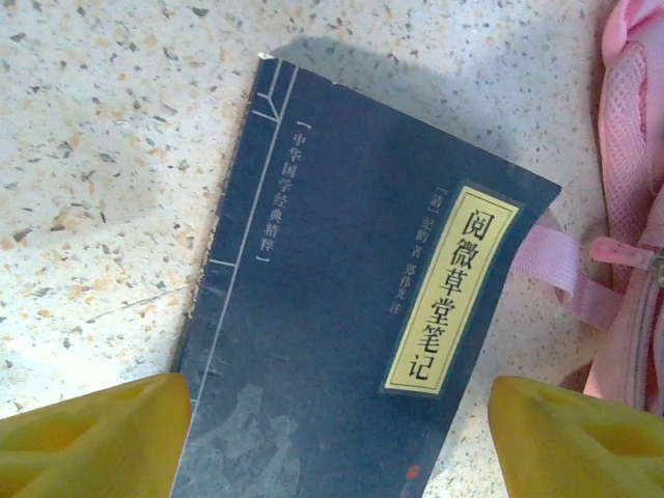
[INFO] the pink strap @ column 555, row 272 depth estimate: 21.1 cm
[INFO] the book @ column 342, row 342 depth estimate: 15.9 cm
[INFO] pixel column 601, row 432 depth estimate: 6.9 cm
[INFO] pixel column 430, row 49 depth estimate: 15.9 cm
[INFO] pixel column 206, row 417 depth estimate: 14.3 cm
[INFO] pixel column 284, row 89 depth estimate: 12.5 cm
